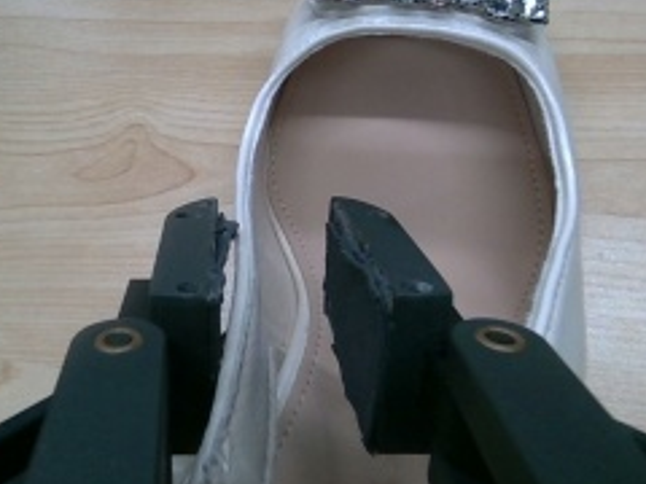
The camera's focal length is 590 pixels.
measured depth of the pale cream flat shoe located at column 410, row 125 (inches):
6.6
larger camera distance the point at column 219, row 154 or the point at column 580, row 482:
point at column 219, row 154
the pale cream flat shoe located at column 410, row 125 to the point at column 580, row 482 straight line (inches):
4.9
